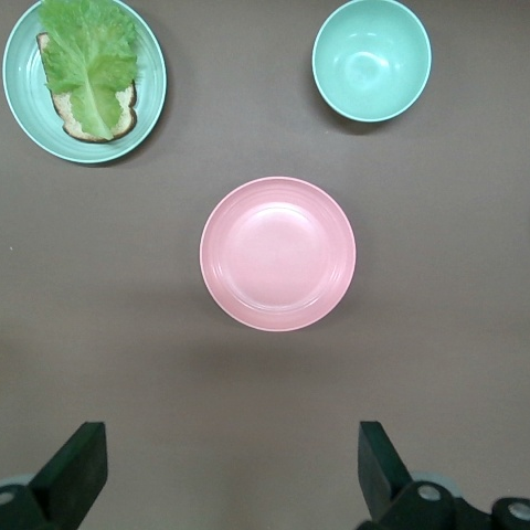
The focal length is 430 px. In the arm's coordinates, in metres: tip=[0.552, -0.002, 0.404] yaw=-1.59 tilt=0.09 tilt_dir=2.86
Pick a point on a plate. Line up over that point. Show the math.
Plate: at (277, 242)
Where the gripper would land: (260, 262)
Offset right in the image ≈ 0.023 m
Offset up in the image ≈ 0.025 m
Image right, in the arm's axes = (cos(yaw), sin(yaw)) = (cos(-1.59), sin(-1.59)) = (-0.019, -1.000)
Image up, in the arm's axes = (-sin(yaw), cos(yaw)) = (1.000, -0.019)
Move = offset right × image right + offset up × image up = 0.023 × (-0.019, -1.000) + 0.025 × (1.000, -0.019) = (0.025, -0.023) m
Target = tip + move = (0.552, -0.002) + (0.025, -0.023) = (0.577, -0.025) m
Distance to move = √(0.025² + (-0.023)²) = 0.034 m
Lined up before moving (within 0.02 m)? 0.034 ≥ 0.02, so no
